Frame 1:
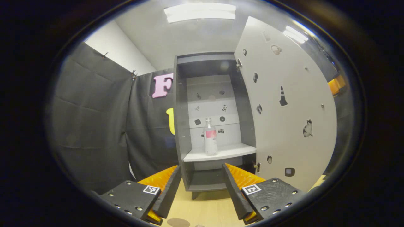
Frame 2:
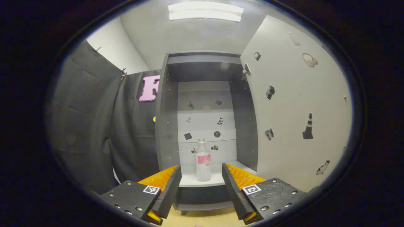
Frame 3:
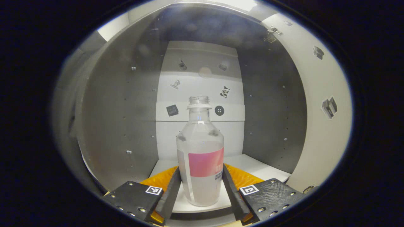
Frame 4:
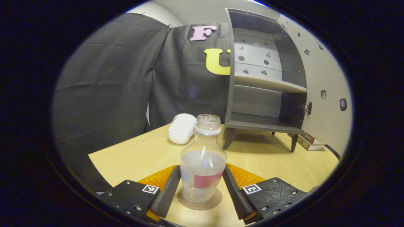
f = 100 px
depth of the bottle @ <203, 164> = 97mm
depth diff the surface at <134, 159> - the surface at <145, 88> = -612mm
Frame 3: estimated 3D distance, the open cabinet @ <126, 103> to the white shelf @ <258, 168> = 401mm
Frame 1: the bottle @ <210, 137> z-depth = 467mm
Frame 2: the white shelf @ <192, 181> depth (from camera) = 347mm
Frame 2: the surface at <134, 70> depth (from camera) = 1718mm
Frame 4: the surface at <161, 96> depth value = 977mm
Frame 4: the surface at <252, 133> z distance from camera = 604mm
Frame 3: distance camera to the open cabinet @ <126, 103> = 138mm
